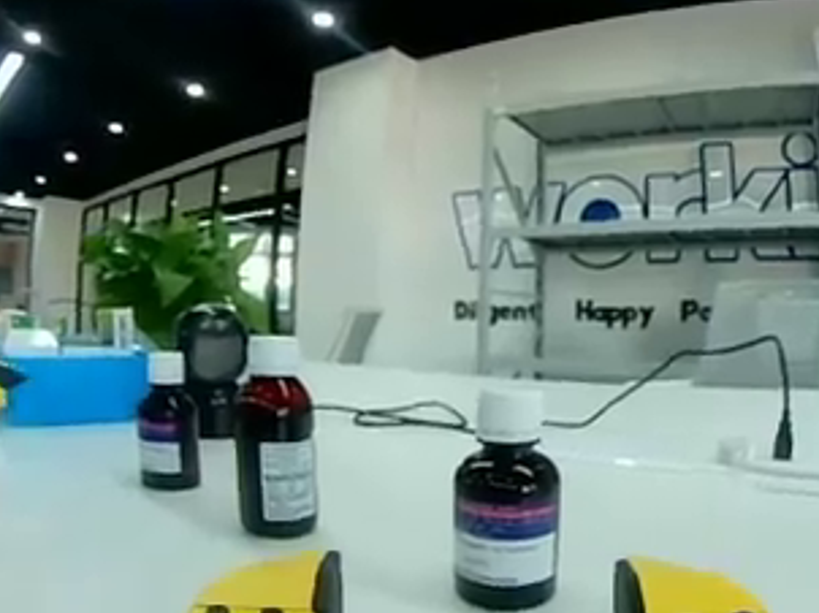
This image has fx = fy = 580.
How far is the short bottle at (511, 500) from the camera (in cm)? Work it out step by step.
Actual size ≈ 4.4 cm
Opposite edges: (454, 500), (560, 500)
Apparent size = 560 − 454 = 106 px
Distance = focal length × actual size ÷ apparent size = 580 × 4.4 ÷ 106 = 24.1 cm
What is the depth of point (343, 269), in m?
3.430
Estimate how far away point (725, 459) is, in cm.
45.4
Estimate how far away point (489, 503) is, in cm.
22.4
